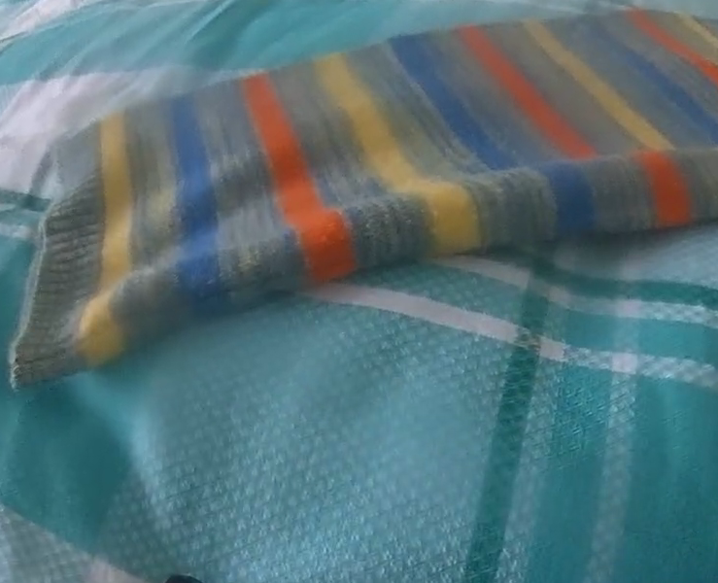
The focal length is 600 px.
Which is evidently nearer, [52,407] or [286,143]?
[52,407]

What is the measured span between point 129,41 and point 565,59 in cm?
19.9

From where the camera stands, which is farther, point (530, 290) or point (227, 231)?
point (227, 231)

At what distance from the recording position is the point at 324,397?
0.376ft

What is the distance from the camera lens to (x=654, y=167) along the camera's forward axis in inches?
5.57

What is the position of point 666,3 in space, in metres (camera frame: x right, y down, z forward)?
(0.137, -0.148, 0.241)

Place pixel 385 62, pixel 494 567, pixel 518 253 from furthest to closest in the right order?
pixel 385 62 > pixel 518 253 > pixel 494 567

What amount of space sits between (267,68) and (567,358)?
158 mm

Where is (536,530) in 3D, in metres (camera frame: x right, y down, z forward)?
(0.030, 0.040, 0.092)

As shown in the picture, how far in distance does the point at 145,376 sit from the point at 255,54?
0.15 meters

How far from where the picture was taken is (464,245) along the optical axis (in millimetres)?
138

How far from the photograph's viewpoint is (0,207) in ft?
0.60

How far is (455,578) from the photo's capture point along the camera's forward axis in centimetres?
8.8

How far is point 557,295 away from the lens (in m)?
0.13

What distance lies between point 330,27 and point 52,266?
144 millimetres

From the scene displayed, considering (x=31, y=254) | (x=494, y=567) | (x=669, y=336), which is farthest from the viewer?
(x=31, y=254)

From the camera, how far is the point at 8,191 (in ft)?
0.62

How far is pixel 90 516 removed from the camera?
0.10 m

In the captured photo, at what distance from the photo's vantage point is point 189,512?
0.10m

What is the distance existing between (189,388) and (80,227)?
77mm

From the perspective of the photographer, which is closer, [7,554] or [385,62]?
[7,554]

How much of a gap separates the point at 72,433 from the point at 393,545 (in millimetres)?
72

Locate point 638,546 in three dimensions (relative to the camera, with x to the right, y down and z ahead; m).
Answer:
(0.047, 0.042, 0.087)
